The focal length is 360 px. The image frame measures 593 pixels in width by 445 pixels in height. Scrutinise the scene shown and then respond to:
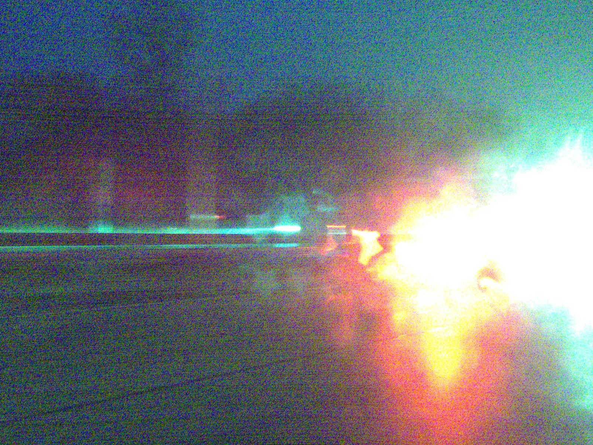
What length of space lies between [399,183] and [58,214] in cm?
3851

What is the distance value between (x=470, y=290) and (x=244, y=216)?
71.2 feet

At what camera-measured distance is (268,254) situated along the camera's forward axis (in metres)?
9.87

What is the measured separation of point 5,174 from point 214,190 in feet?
53.3

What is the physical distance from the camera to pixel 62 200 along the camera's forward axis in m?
22.4

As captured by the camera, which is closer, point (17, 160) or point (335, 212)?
point (17, 160)

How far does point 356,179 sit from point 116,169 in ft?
76.3

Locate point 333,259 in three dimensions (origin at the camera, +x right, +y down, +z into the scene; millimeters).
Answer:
(1114, 1069, 11063)

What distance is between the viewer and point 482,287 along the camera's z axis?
871 centimetres

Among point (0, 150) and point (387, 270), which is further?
point (0, 150)

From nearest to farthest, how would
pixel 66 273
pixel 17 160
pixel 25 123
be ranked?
pixel 66 273 < pixel 17 160 < pixel 25 123

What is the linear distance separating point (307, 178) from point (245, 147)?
766 cm

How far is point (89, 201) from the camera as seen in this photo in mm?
25724

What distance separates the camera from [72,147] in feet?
107

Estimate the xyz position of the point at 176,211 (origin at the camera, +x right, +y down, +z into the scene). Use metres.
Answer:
(-8.88, -0.82, 27.11)

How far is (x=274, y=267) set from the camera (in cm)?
963

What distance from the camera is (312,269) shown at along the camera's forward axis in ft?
33.1

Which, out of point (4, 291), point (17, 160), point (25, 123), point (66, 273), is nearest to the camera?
point (4, 291)

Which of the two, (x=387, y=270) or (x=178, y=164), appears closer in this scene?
(x=387, y=270)

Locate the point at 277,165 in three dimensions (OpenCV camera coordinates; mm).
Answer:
(-1720, -4814, 32308)

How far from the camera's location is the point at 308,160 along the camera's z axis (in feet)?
120

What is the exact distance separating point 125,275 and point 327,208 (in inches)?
1068

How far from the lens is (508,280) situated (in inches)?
367
